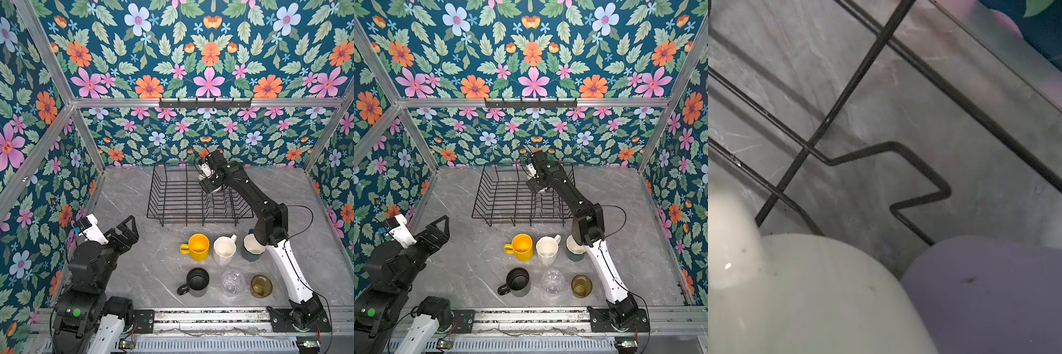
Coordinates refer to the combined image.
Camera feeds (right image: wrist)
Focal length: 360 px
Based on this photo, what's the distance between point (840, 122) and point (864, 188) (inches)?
about 1.4 in
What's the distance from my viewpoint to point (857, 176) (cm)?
about 19.7 cm
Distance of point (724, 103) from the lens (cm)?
about 17.4 cm
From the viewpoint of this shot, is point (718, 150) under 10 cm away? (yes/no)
no
